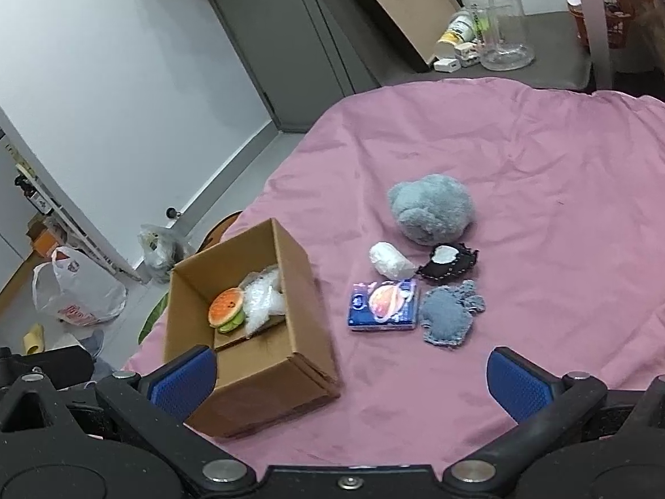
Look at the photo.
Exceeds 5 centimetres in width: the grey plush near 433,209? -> yes
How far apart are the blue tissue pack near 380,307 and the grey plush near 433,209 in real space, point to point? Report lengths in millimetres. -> 114 millimetres
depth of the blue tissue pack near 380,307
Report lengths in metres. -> 0.421 metres
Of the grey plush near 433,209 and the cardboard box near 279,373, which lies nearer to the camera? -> the cardboard box
